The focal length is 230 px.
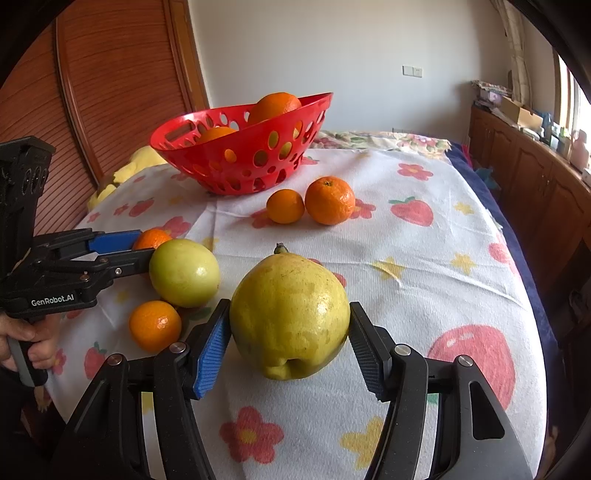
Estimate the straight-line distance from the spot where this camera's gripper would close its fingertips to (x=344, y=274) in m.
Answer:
0.06

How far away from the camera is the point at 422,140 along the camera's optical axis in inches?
40.05

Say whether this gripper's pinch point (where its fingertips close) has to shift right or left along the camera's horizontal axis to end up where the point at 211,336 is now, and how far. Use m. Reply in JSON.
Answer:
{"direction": "left", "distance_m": 0.033}

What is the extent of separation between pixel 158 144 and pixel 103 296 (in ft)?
0.64

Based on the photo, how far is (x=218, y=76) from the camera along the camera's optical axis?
1.72m

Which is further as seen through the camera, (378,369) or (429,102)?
(429,102)

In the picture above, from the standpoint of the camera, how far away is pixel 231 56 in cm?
153.4

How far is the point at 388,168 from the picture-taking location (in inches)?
11.03

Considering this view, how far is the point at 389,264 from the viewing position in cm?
16.5

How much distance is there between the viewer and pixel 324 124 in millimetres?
1879

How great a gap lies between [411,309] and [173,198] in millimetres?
326

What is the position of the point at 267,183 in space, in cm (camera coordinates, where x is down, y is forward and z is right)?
(-7.1, 25.7, -2.5)

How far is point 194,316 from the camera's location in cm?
15.1

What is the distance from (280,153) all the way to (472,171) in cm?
108.5

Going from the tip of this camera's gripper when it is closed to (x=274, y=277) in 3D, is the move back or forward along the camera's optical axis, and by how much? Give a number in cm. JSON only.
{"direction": "back", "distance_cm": 3.1}

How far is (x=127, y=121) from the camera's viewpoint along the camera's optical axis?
2.348 ft

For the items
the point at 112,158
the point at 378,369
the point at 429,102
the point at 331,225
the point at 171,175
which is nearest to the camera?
the point at 378,369

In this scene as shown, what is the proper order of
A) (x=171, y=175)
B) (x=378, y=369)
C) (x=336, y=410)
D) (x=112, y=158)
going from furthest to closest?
(x=112, y=158)
(x=171, y=175)
(x=336, y=410)
(x=378, y=369)

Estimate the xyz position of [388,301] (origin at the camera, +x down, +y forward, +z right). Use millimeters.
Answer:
(39, 142, 67)

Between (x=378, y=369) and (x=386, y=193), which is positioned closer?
(x=378, y=369)

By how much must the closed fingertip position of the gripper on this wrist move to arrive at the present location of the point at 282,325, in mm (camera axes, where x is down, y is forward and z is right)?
(-5, -43, -4)

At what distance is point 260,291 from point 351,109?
6.848 ft

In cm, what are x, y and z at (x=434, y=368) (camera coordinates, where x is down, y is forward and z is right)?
(4.7, 6.4, 5.6)

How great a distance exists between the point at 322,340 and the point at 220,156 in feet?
0.58

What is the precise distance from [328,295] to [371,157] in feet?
0.88

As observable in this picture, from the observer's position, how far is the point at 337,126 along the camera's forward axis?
185.5cm

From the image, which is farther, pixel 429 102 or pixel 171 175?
pixel 429 102
